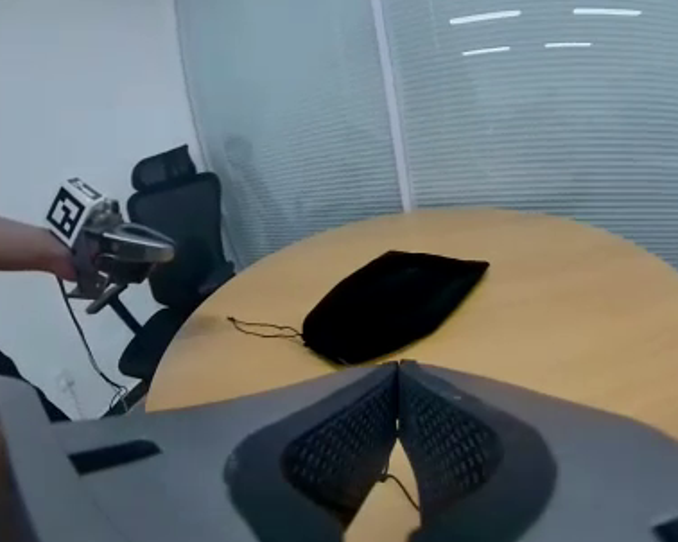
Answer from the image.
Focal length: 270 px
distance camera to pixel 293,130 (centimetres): 102
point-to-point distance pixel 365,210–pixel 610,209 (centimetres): 89
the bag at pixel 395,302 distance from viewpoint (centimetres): 45
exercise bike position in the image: No exercise bike in this image
